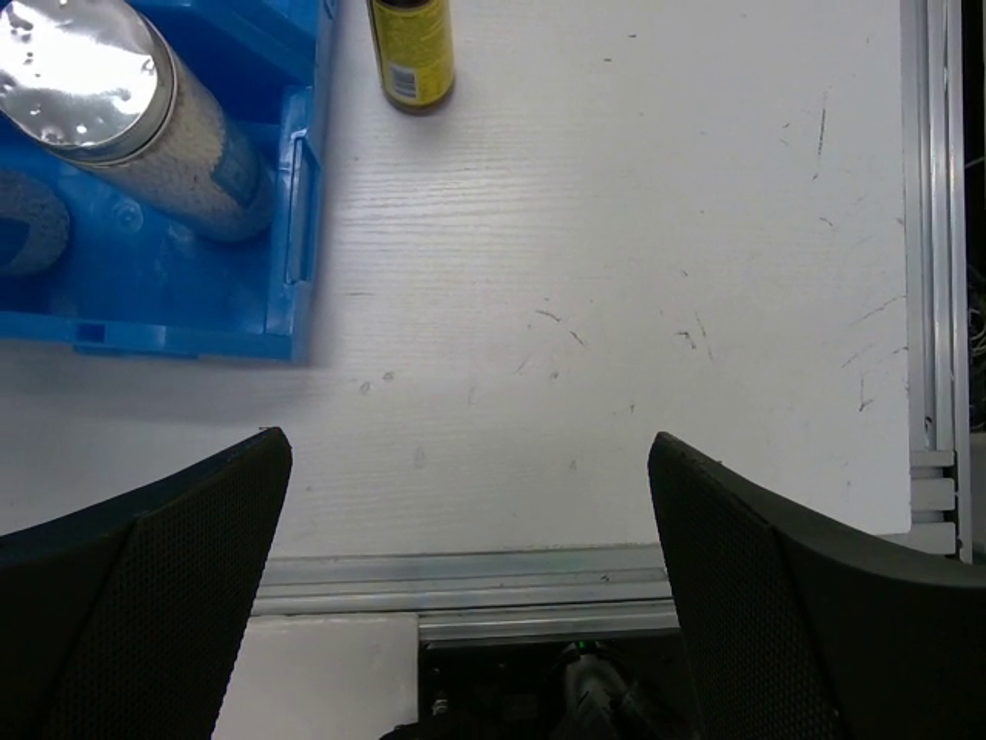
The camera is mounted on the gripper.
the blue bin @ 139,285 distance along gripper axis: 0.179 meters
distance, fingertips to the cylinder @ 97,88: 0.179 meters
end effector lateral offset to the blue bin @ 139,285: 0.201 meters to the left
